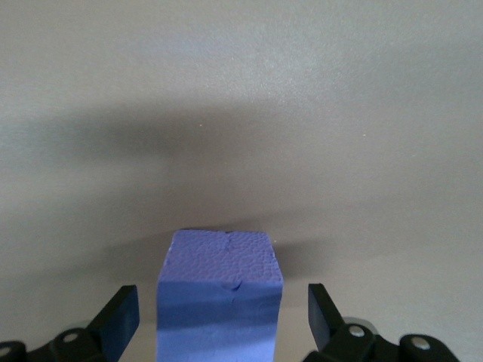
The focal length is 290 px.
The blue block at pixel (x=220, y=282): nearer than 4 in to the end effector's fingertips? yes
